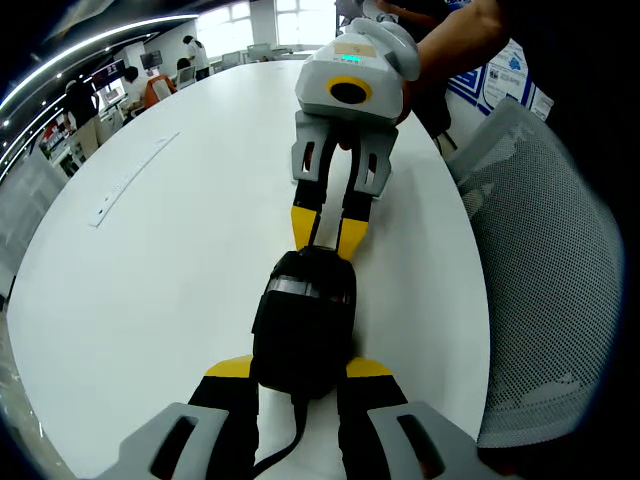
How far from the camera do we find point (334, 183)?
25.4 cm

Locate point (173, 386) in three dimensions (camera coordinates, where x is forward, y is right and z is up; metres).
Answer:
(0.134, -0.123, -0.121)

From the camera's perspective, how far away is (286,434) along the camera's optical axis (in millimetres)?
120

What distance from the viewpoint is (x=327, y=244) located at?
208 mm

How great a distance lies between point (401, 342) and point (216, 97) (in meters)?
0.828

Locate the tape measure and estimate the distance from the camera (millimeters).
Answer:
(302, 324), 85 millimeters

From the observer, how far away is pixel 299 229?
0.581 ft

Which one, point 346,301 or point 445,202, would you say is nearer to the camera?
point 346,301

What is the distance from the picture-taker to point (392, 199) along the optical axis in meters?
0.239

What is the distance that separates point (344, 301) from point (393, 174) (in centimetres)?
24.0

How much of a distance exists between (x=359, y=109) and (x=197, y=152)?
323 mm

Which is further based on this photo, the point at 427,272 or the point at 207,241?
the point at 207,241

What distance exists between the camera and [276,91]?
1.649 ft

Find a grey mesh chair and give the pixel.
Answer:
(540, 281)

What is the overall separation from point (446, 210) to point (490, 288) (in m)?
0.123

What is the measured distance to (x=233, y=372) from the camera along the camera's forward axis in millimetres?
83

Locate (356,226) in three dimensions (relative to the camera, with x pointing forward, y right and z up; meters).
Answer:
(0.171, 0.038, 0.022)

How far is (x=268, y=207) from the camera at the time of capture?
235 millimetres

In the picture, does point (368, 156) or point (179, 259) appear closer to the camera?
point (368, 156)
